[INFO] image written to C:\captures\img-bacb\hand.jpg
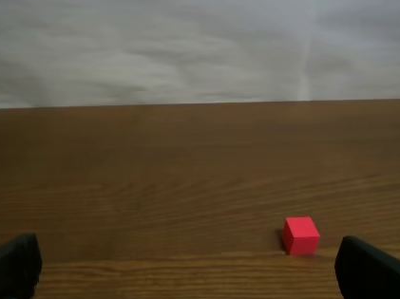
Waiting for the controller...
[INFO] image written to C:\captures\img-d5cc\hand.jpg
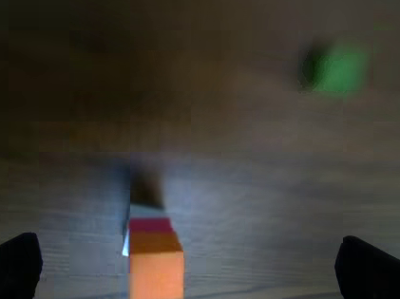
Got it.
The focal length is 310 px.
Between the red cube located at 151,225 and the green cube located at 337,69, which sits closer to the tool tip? the red cube
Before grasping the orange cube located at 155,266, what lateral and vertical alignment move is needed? left by 0.6 inches / down by 1.5 inches
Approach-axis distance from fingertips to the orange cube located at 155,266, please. 1.1 inches
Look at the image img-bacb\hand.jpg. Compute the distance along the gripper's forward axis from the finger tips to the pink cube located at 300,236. 6.3 inches
